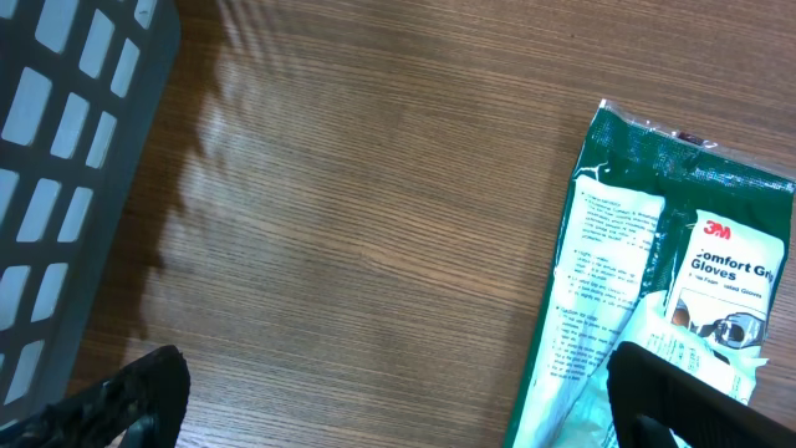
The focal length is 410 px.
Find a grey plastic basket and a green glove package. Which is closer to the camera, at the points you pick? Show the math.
Grey plastic basket: pixel (87, 49), depth ≈ 16.5 cm
Green glove package: pixel (675, 230), depth ≈ 23.1 cm
Depths: 16.5 < 23.1
Answer: grey plastic basket
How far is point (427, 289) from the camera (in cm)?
23.9
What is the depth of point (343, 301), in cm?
23.7
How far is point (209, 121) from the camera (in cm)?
24.4
